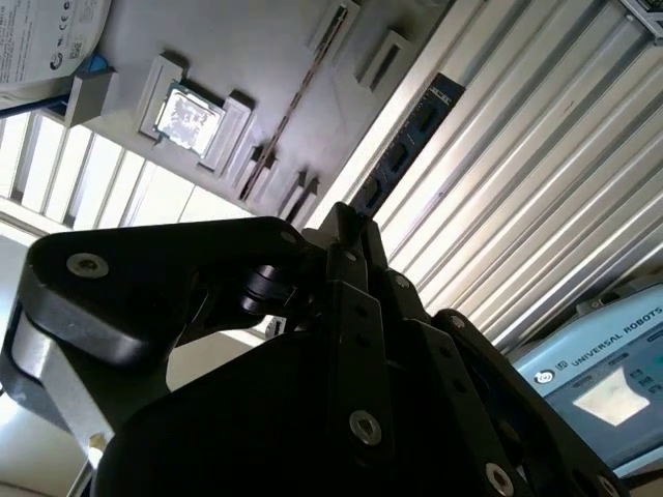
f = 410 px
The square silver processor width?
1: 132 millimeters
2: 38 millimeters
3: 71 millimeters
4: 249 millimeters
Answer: 2
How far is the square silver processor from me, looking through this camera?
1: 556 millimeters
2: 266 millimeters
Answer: 2
